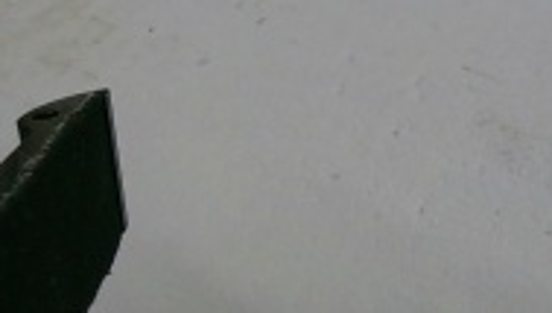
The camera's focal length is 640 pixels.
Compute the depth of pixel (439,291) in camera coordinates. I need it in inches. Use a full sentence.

From the viewpoint of this photo, pixel (439,291) is 6.8 in away.

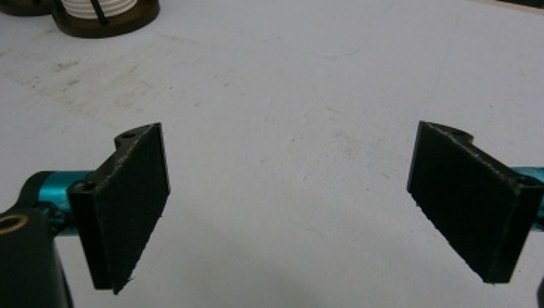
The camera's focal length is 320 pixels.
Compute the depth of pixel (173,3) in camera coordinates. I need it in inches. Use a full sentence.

From the viewpoint of this photo, pixel (173,3) is 14.4 in away.

